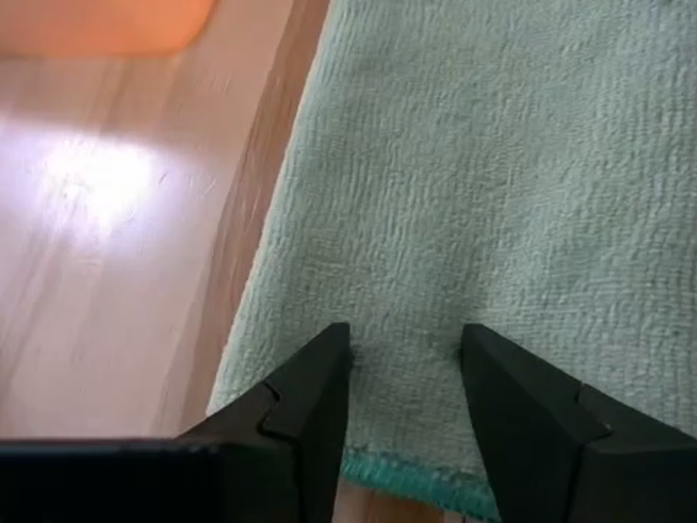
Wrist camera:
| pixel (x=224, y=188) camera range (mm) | 158 |
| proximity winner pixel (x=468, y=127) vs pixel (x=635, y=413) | pixel (x=635, y=413) |
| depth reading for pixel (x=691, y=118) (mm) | 100 |
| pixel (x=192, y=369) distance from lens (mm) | 142 |
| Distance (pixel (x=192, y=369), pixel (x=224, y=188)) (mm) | 59 |
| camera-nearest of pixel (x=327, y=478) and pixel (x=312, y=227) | pixel (x=327, y=478) |
